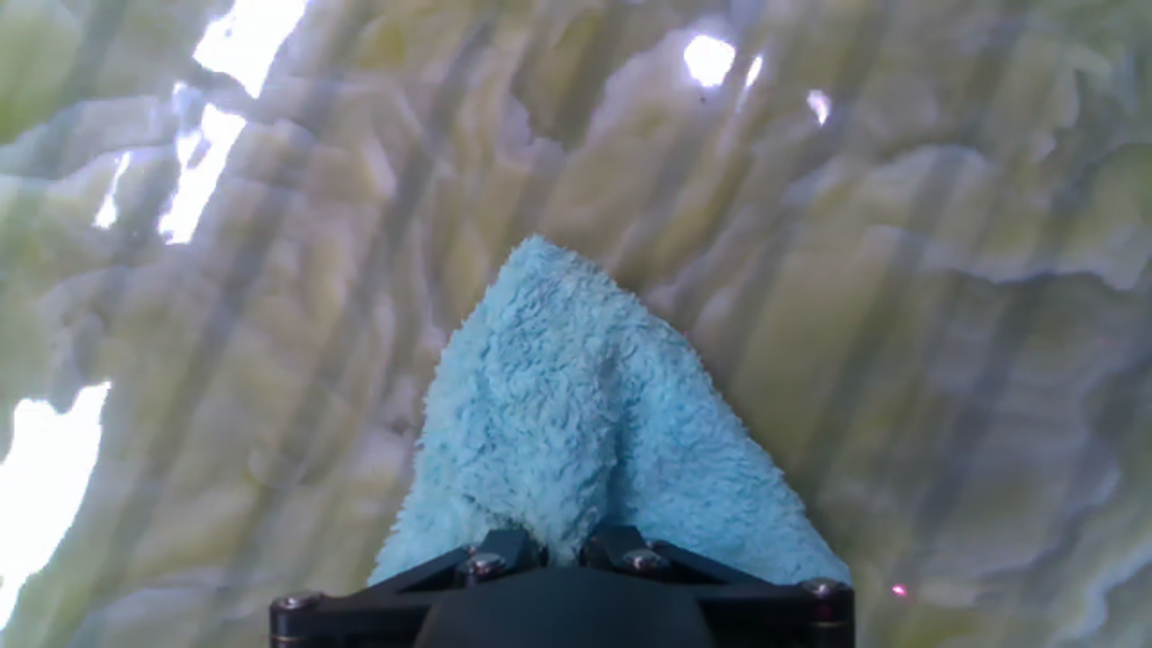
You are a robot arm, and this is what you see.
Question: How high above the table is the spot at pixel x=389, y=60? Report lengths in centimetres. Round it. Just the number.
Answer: 0

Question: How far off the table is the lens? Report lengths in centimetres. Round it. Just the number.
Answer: 27

